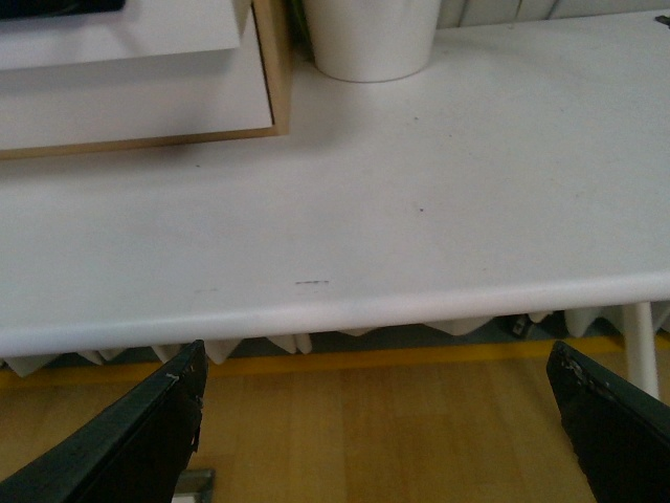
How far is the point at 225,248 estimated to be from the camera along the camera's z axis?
11.62 inches

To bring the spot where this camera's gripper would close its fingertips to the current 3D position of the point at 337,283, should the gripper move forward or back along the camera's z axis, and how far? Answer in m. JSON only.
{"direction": "forward", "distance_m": 0.165}

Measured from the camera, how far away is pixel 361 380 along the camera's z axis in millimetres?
1008

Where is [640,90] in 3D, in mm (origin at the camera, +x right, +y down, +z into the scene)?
(307, -167, 416)

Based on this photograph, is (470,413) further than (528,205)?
Yes

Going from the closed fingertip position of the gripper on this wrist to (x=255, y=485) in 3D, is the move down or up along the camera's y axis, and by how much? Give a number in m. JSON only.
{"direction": "down", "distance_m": 0.456}

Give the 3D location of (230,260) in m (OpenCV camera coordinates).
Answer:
(-0.072, 0.003, 0.286)

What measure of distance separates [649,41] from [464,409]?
0.759 meters

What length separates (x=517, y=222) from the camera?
294mm

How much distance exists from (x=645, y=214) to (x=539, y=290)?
11.3 centimetres

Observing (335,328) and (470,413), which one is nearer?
(335,328)

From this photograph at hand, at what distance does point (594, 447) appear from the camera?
0.084 metres

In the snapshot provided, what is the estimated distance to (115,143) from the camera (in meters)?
0.392

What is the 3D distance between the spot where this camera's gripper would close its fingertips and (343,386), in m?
0.946

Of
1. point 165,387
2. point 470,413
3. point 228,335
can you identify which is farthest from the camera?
point 470,413

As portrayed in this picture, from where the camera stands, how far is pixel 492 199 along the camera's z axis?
314mm

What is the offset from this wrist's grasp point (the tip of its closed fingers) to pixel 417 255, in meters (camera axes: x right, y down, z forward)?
(0.047, -0.024, 0.178)

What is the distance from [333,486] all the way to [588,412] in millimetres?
892

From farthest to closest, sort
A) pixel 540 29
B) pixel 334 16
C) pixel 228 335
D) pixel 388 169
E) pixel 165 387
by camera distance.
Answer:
1. pixel 540 29
2. pixel 334 16
3. pixel 388 169
4. pixel 228 335
5. pixel 165 387

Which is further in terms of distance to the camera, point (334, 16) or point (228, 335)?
point (334, 16)

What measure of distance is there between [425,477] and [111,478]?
926 millimetres

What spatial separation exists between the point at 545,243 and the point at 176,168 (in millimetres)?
307

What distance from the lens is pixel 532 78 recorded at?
45.3 centimetres

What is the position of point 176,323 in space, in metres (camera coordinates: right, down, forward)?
(-0.097, 0.041, 0.254)

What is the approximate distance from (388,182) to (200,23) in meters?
0.174

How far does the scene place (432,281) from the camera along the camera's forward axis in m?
0.262

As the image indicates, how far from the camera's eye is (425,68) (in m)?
0.489
